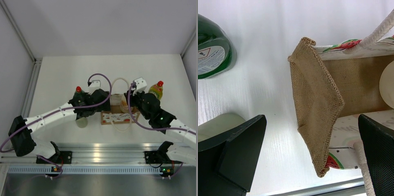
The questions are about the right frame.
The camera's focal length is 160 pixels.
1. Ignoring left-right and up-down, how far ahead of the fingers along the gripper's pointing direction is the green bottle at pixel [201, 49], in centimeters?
5.2 cm.
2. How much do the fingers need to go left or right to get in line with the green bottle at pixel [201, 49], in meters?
Left: 0.106 m.
